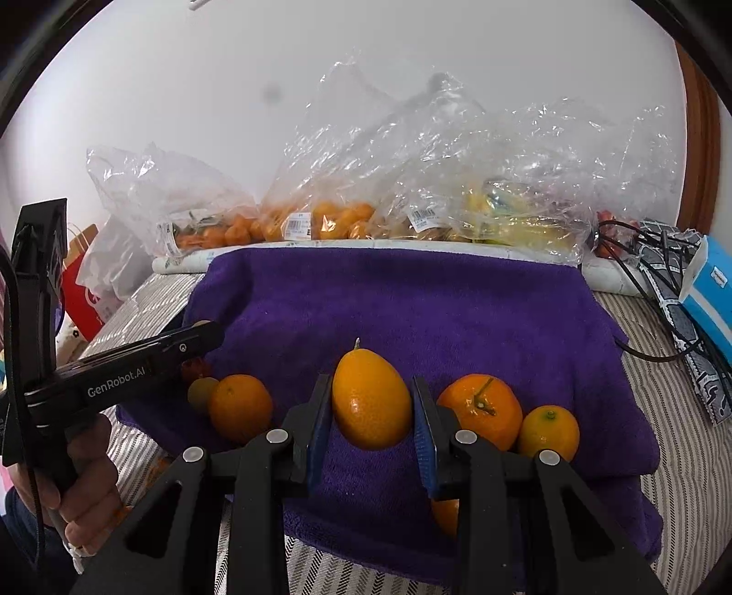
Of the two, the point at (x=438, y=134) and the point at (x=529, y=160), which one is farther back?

the point at (x=438, y=134)

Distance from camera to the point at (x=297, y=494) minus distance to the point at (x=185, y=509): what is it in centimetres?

2.1cm

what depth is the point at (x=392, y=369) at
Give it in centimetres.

11.1cm

